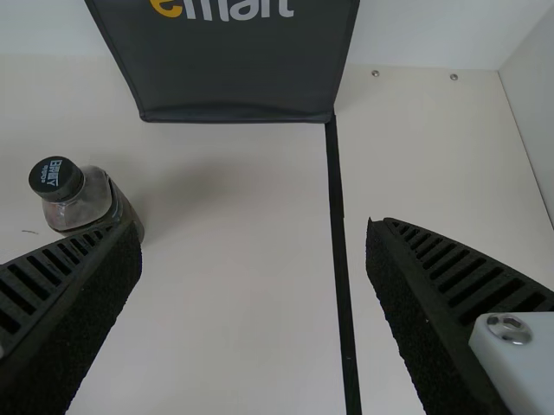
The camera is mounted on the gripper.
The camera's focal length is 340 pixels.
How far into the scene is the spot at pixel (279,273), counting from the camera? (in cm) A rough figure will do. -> 43cm.
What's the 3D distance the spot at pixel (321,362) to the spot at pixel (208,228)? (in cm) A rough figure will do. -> 22cm.
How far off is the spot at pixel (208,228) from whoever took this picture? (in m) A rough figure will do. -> 0.45m.
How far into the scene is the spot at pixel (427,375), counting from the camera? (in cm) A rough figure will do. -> 7cm.
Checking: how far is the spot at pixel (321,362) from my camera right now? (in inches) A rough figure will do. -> 15in.
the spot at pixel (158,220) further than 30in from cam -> No.
